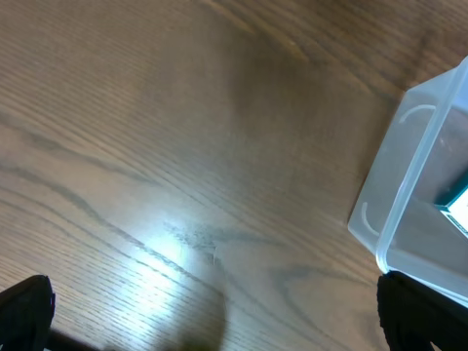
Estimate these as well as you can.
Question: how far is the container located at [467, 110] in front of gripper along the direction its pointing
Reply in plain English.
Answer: Depth-wise, along the approach, the container located at [467, 110] lies in front of the fingers by 0.252 m.

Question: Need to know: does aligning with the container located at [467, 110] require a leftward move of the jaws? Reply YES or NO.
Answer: NO

